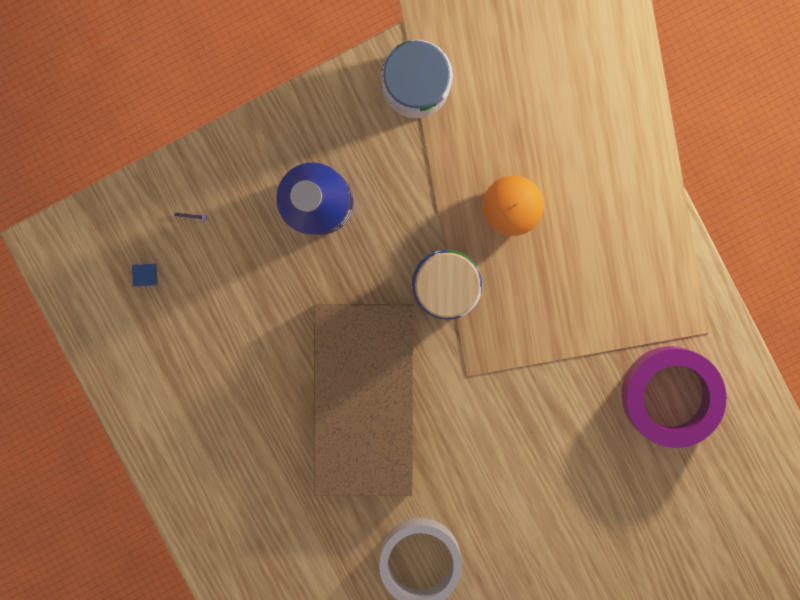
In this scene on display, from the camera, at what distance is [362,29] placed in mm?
2577

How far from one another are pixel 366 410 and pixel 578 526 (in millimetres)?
288

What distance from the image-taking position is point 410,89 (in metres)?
1.74

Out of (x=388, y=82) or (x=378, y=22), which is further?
(x=378, y=22)

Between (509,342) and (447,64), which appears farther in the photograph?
(509,342)

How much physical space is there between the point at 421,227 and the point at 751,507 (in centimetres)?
50.9

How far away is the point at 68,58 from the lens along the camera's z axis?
257.9 centimetres

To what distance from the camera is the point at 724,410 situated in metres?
1.83

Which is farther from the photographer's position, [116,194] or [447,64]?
[116,194]

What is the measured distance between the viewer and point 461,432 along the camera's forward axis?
188.3 centimetres

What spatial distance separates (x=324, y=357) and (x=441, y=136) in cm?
29.1

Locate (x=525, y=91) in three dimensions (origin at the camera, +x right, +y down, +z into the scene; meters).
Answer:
(0.146, -0.242, 1.865)

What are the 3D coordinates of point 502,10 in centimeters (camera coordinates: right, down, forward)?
(11.9, -33.6, 186.1)

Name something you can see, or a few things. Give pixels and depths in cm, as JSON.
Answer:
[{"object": "jar", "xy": [416, 78], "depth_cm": 174.1}]

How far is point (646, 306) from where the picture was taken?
187.4 cm

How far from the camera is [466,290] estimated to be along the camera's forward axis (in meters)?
1.77

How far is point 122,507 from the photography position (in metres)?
2.61

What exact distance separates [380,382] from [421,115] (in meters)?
0.31
